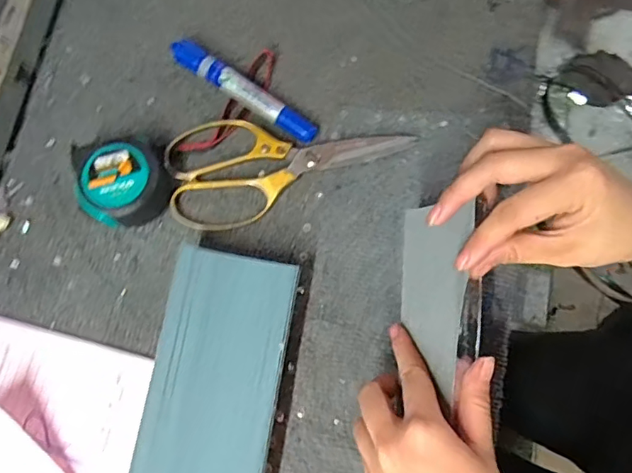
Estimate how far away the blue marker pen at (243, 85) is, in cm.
42.9
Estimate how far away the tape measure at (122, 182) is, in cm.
40.0
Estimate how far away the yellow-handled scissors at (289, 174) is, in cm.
41.8
